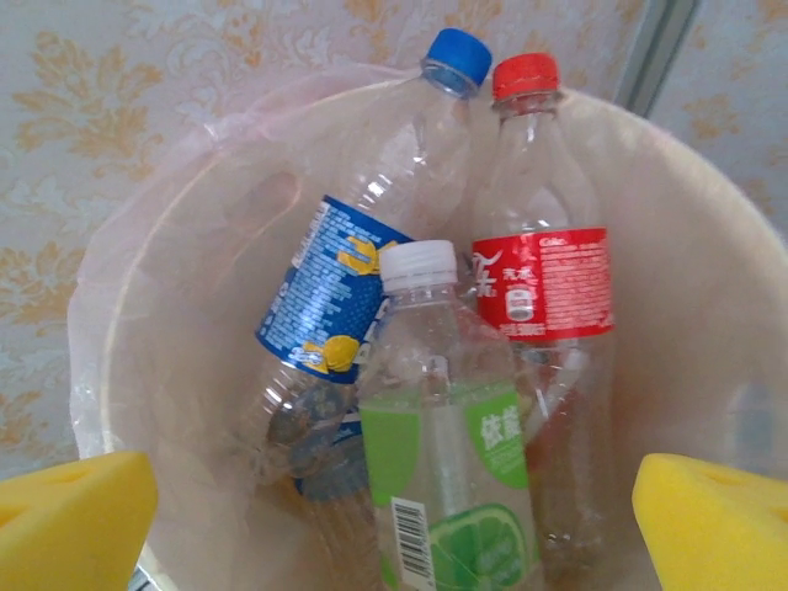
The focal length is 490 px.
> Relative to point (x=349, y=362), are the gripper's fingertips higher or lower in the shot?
Lower.
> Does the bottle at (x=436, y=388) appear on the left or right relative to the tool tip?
Right.
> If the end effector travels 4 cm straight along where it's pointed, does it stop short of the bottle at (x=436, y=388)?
Yes.
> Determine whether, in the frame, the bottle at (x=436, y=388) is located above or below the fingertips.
Above.
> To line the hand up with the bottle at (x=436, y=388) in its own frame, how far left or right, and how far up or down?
Right by 1.5 cm, down by 3.5 cm.
